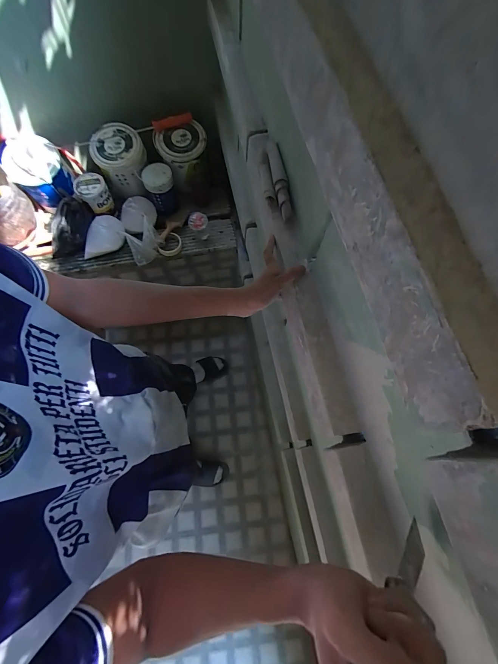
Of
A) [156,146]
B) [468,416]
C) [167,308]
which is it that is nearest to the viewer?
[468,416]

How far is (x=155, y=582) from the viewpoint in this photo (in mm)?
340

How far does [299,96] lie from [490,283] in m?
0.289

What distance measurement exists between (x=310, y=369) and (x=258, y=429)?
108.2 centimetres

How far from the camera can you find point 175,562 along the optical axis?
35.5cm

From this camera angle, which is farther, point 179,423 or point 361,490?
point 179,423

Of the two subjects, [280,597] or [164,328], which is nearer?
[280,597]

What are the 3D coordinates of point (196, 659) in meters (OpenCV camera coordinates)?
(-0.208, 1.299, 1.194)

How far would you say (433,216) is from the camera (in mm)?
206

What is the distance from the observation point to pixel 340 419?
434 millimetres

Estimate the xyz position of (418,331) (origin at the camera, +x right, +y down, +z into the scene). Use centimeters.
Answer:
(11.5, 0.0, 20.5)

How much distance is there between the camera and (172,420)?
1.819 ft

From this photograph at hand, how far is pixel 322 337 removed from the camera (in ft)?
1.543

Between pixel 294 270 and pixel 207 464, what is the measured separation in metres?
1.121

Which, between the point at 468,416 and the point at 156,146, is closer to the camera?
the point at 468,416

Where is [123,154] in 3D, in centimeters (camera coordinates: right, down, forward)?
(-42.6, -60.3, 102.1)

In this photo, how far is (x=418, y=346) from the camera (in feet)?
0.682

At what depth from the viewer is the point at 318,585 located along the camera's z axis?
22.3 cm

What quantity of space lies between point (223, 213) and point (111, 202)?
0.414 metres

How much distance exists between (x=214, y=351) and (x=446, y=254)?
1412 millimetres

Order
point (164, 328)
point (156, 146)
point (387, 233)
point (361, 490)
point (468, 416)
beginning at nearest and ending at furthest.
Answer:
point (468, 416), point (387, 233), point (361, 490), point (156, 146), point (164, 328)

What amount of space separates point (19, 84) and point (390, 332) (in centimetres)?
129.1

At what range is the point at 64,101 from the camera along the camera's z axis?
96.3 centimetres
